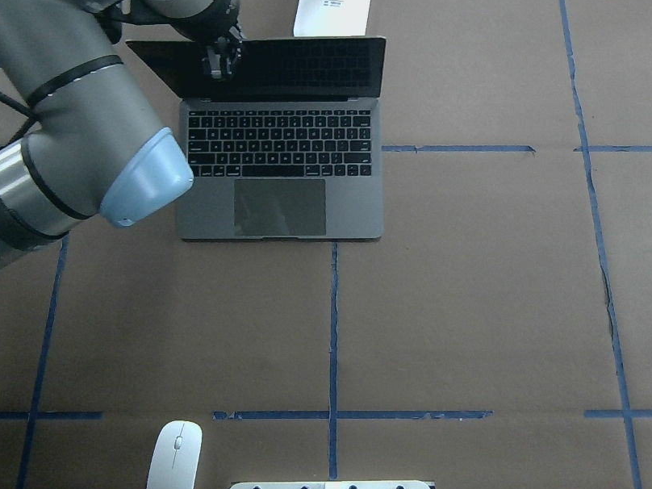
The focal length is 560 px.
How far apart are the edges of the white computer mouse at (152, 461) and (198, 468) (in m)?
0.058
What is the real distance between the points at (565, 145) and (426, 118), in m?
0.225
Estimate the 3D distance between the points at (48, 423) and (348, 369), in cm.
40.5
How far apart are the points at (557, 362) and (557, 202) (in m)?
0.240
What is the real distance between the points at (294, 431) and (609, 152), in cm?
63.9
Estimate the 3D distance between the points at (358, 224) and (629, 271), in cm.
40.3
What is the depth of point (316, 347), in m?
0.789
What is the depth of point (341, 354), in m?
0.786
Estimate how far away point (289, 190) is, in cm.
86.0
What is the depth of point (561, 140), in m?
0.902
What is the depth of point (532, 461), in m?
0.738
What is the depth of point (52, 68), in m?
0.383
